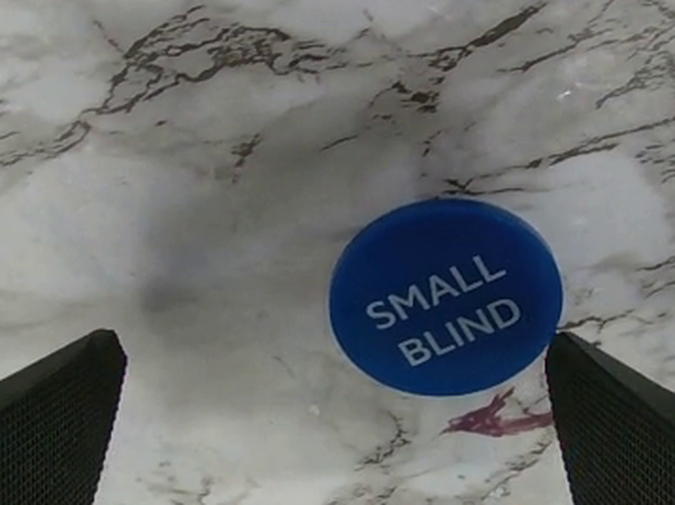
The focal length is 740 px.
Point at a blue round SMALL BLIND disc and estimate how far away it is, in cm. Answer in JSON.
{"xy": [445, 287], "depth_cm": 15.3}
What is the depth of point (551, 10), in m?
0.125
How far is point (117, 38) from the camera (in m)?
0.129
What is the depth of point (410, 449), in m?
0.182
